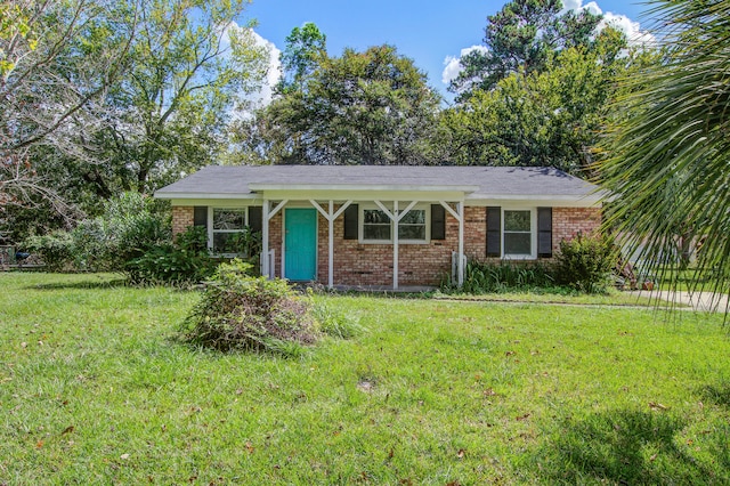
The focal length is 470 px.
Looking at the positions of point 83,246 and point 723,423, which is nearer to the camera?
point 723,423

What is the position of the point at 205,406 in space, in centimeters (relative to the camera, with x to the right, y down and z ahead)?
(-138, 142, 410)

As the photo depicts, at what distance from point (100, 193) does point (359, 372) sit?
21562 mm

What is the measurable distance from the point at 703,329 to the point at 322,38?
29468 millimetres

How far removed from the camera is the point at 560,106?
797 inches

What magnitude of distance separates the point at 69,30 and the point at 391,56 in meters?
23.3

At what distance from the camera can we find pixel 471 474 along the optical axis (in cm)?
311

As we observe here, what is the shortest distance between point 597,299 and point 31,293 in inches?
506

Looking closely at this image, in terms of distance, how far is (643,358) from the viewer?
5.73 metres

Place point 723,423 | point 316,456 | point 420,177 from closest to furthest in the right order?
point 316,456 → point 723,423 → point 420,177

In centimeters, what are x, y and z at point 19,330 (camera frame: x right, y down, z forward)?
(-490, 124, 670)

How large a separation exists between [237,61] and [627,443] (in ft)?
83.5

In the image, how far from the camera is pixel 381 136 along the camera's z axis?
80.5 ft

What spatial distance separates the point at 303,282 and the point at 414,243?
3.21 metres

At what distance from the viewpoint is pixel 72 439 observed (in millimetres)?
3475

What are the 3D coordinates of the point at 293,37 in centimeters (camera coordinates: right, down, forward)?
(-482, -1391, 3186)

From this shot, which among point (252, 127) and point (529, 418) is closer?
point (529, 418)

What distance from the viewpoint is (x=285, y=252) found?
43.2 feet

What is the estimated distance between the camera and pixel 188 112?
76.4 feet

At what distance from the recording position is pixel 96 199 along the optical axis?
2217 cm

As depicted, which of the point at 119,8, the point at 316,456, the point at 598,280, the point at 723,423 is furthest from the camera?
the point at 119,8

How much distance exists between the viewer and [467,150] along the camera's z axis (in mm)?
23766

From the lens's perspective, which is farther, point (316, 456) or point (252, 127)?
point (252, 127)
